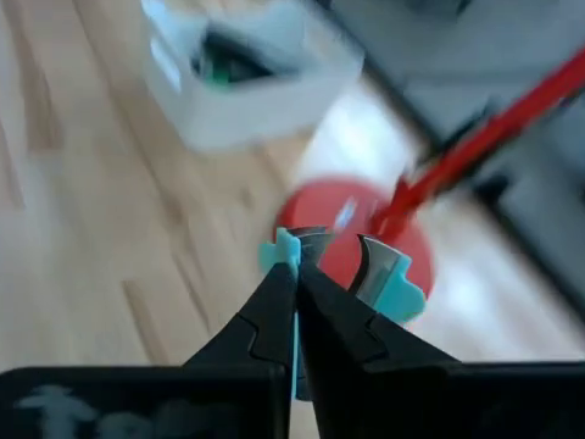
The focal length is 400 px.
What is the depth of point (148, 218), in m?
0.318
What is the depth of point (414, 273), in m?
0.340
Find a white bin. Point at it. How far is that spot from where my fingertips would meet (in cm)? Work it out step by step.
Where the fingertips would meet: pixel (303, 285), depth: about 10.9 cm
White bin: pixel (224, 120), depth: about 34.2 cm
Forward = object depth - fingertip depth = 34.2 - 10.9 = 23.3 cm
Right of the fingertips: about -4.5 cm
Down from the fingertips: about -10.2 cm
Straight-line distance = sqrt(forward^2 + right^2 + down^2) = sqrt(23.3^2 + (-4.5)^2 + (-10.2)^2) = 25.8 cm
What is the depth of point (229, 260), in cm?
32.1
